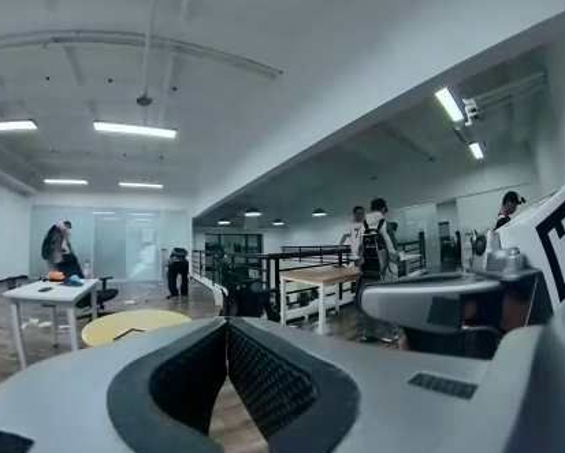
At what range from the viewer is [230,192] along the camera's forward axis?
3.795 metres

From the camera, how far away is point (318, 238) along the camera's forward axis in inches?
286.98

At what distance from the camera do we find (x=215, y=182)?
4513 mm

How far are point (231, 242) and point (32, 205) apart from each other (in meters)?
6.375

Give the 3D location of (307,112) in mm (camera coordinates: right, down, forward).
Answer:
(315, -1233, 2142)

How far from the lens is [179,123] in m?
3.513

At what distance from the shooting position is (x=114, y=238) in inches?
185.93

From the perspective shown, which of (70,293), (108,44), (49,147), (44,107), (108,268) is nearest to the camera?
(70,293)

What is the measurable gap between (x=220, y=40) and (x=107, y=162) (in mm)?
4831

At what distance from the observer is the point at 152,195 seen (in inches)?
216.03

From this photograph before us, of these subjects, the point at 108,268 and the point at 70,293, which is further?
the point at 108,268

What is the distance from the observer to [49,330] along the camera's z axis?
4.470 ft

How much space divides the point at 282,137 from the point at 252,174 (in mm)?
846

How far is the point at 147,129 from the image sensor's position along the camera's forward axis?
227.3 centimetres

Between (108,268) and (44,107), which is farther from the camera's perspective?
(108,268)

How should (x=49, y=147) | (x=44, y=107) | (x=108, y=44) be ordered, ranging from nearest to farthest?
1. (x=108, y=44)
2. (x=44, y=107)
3. (x=49, y=147)

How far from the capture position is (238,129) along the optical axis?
11.382ft

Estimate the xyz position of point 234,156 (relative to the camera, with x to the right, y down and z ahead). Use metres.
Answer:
(-0.849, -1.302, 3.628)

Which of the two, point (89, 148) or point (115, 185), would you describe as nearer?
point (89, 148)

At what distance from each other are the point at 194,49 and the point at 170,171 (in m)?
4.581

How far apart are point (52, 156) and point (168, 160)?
3409mm

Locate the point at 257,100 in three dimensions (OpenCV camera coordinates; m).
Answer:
(-0.302, -1.966, 2.915)

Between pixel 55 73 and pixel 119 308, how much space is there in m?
3.976
